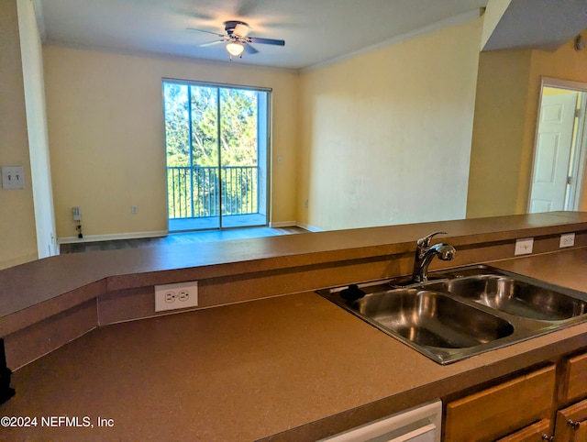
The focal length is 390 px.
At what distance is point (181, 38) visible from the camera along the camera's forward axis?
4777 mm

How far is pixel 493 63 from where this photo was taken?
3652mm

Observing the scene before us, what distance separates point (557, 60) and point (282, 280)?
4070mm

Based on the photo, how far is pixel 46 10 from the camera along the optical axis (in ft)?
12.6

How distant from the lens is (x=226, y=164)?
21.7ft

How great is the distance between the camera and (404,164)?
464 cm

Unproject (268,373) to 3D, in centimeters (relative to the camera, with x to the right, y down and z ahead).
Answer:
(-6, 35, 91)

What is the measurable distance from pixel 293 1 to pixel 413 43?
160 centimetres

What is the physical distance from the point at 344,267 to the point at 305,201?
5272 mm

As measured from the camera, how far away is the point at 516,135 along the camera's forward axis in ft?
12.7

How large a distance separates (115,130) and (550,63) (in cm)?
530

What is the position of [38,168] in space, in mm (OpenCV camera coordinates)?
(-2019, -417, 3115)

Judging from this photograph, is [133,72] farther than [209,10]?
Yes

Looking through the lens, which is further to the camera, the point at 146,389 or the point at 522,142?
the point at 522,142

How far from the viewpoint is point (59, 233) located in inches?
211

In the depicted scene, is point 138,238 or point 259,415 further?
point 138,238

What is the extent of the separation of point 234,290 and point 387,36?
418 cm

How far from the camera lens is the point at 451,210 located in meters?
4.07

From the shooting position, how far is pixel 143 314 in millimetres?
1180

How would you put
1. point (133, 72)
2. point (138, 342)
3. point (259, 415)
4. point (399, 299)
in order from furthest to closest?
1. point (133, 72)
2. point (399, 299)
3. point (138, 342)
4. point (259, 415)

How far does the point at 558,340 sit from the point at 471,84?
3.19 metres

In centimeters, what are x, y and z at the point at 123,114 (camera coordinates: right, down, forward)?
(-239, -150, 554)

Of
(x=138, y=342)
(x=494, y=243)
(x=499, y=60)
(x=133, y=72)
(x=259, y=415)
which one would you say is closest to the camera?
(x=259, y=415)
